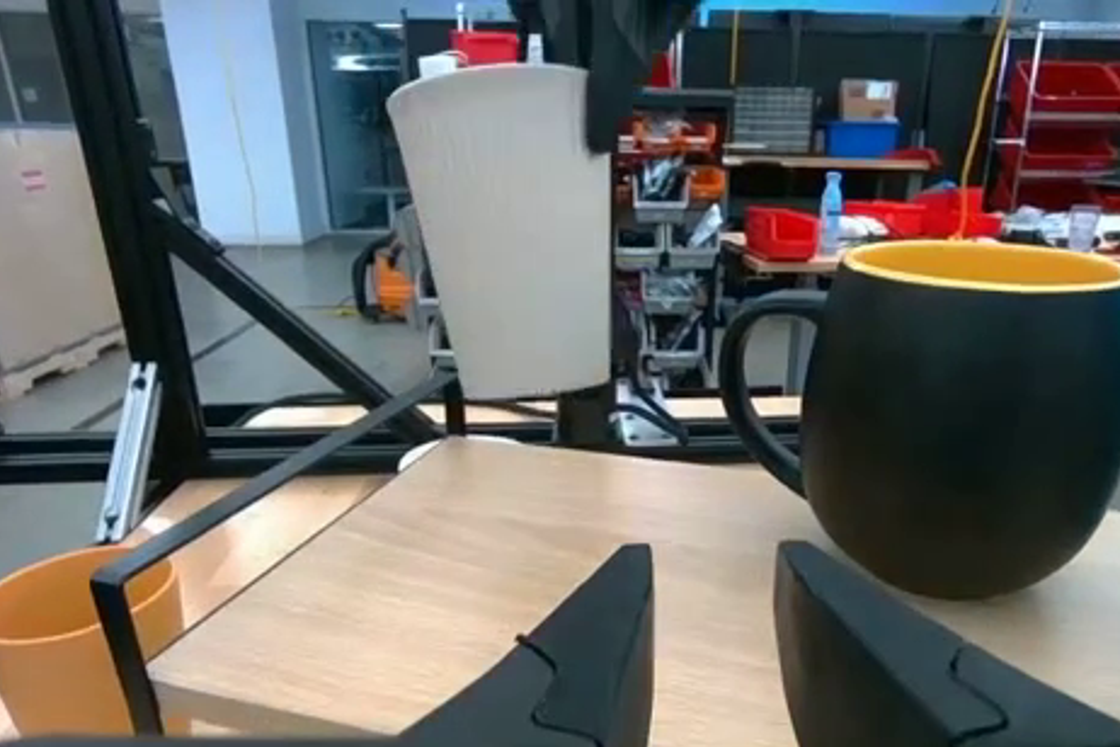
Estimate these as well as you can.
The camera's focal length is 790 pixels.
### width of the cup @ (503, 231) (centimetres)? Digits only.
6.6

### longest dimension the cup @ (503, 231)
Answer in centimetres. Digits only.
11.2

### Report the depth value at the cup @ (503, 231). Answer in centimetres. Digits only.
26.7

